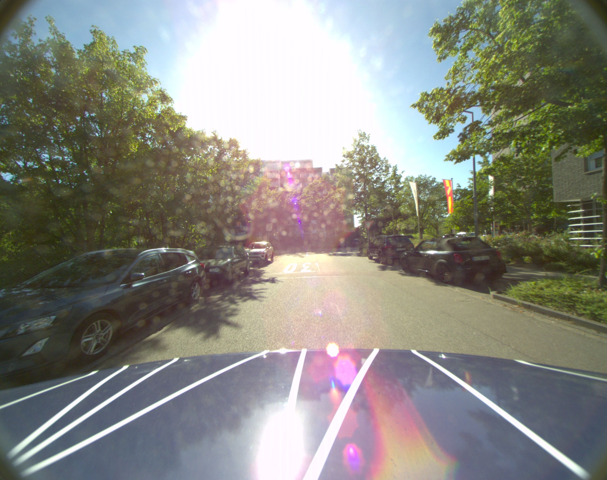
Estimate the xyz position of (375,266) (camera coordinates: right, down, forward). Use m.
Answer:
(3.98, 1.37, 12.08)

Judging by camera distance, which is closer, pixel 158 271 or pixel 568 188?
pixel 158 271

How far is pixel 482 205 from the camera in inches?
616

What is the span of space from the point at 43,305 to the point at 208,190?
1052 centimetres

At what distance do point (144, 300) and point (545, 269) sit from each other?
1189cm

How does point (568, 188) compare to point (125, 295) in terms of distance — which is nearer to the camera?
point (125, 295)

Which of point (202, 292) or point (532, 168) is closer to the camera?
point (202, 292)

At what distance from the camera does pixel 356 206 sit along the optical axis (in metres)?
19.4

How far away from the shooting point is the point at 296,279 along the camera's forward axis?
9054 millimetres

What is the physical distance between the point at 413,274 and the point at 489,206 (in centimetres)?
1142

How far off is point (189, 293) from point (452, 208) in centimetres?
2095

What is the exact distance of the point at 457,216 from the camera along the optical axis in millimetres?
15964

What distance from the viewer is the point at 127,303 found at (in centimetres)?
347

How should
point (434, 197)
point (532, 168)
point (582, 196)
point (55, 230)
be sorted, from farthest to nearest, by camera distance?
1. point (434, 197)
2. point (532, 168)
3. point (582, 196)
4. point (55, 230)

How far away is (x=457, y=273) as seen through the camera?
625cm

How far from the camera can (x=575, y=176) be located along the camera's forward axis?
9.75m

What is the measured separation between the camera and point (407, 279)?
327 inches

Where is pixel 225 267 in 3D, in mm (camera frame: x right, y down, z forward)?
(-2851, 910, 7688)

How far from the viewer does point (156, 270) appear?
4.39 meters

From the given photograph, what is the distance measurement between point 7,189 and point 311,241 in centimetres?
4480

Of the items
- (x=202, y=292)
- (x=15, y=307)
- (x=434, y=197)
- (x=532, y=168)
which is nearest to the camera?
(x=15, y=307)

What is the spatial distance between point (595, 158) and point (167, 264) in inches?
383

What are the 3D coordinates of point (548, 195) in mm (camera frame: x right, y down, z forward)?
(20974, -4070, 18356)
